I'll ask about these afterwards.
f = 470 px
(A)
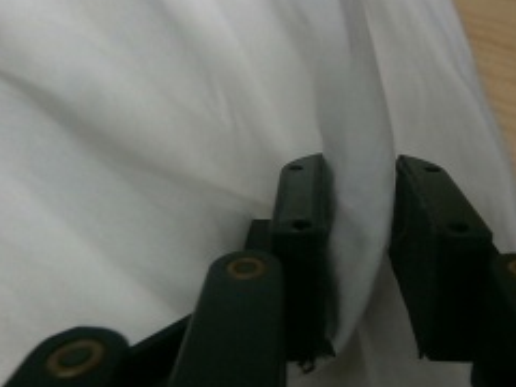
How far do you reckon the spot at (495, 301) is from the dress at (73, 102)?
4.1 in

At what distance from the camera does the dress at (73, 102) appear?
4.8 in

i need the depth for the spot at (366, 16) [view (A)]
5.0 in

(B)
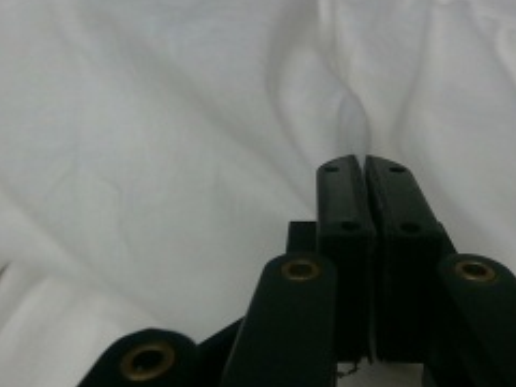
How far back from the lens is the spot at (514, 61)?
7.8 in

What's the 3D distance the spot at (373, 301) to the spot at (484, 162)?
4.6 in

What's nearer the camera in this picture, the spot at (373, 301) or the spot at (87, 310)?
The spot at (373, 301)

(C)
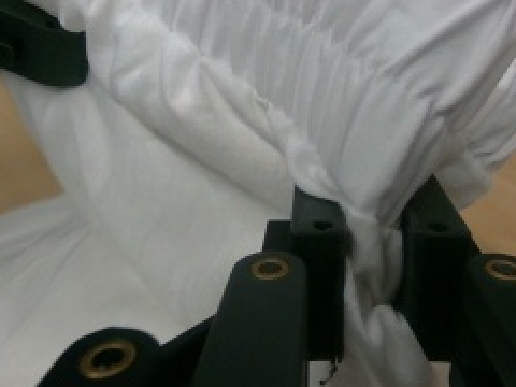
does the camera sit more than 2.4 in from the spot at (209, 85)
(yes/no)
Yes

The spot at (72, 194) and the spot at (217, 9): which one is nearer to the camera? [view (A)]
The spot at (72, 194)

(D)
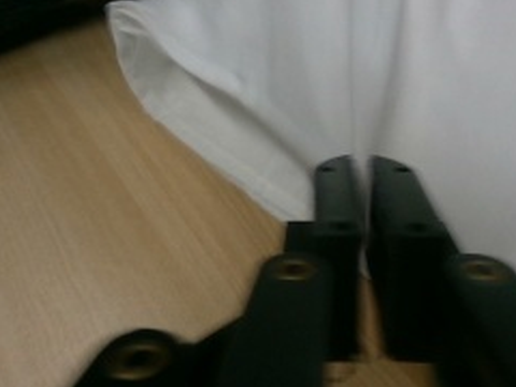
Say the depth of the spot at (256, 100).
6.4 in

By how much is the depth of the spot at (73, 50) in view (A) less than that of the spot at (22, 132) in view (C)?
11.7 in

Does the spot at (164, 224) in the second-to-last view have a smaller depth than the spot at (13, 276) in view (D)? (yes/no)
Yes

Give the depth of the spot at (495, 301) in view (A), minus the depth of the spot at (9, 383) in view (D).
-3.4 in

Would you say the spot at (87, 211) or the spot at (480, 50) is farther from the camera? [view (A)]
The spot at (480, 50)

